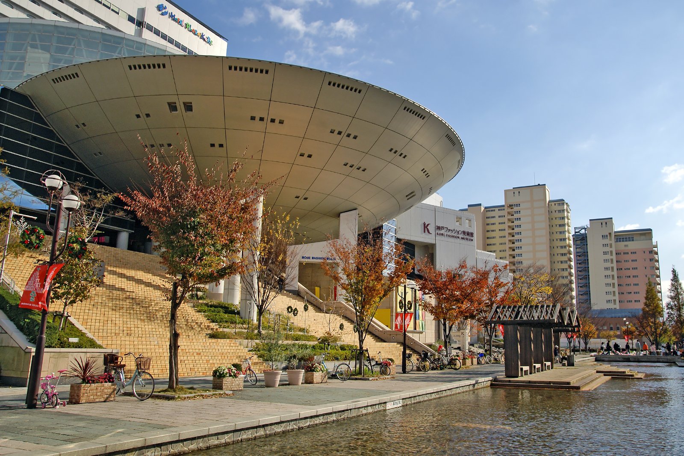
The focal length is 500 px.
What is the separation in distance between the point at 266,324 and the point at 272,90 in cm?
1397

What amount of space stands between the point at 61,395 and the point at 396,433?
8421 millimetres

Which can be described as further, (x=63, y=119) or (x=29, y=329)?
(x=63, y=119)

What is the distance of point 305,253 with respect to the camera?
57.6 metres

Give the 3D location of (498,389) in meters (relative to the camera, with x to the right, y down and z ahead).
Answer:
(5.82, 6.00, 18.73)

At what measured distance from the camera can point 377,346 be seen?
107ft

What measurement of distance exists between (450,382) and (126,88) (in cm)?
2501

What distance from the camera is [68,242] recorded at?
53.9ft

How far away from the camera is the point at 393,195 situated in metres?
44.3

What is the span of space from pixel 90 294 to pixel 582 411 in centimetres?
2042

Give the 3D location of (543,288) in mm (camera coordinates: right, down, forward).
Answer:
(20804, 6186, 51906)

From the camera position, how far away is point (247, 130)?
1289 inches

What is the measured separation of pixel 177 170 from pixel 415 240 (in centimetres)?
6250

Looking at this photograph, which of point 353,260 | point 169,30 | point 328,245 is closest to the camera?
point 353,260

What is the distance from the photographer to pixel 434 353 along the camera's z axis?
33.2m

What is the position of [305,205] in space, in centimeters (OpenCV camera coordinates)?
(-312, -194, 4347)

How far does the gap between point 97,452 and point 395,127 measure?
3069 cm

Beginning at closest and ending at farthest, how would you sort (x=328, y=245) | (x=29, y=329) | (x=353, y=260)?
1. (x=29, y=329)
2. (x=353, y=260)
3. (x=328, y=245)

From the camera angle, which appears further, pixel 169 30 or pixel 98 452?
pixel 169 30

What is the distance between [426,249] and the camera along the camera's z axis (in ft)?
260

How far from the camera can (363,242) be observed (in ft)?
95.8

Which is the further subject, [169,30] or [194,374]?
[169,30]

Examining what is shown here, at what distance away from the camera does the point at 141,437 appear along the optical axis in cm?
703
